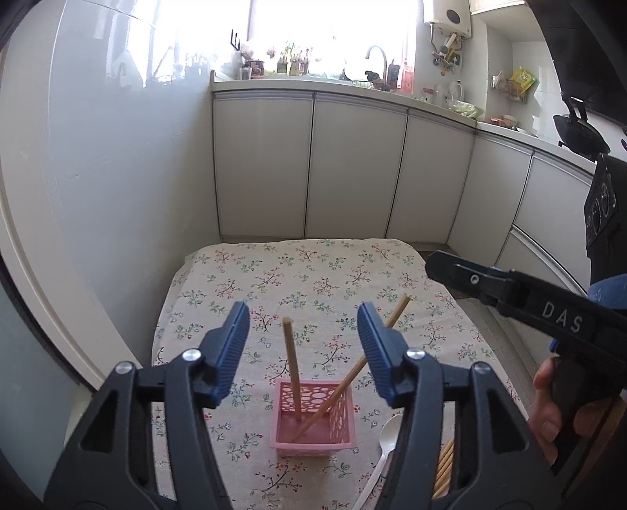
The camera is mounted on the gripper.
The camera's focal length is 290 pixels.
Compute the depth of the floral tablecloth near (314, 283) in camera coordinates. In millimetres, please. about 504 mm
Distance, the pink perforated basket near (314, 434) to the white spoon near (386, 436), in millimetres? about 95 mm
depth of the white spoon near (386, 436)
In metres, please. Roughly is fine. about 0.23 m
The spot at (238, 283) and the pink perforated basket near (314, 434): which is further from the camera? the spot at (238, 283)
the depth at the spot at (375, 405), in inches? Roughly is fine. about 11 in
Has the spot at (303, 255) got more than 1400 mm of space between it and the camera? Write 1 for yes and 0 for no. 0
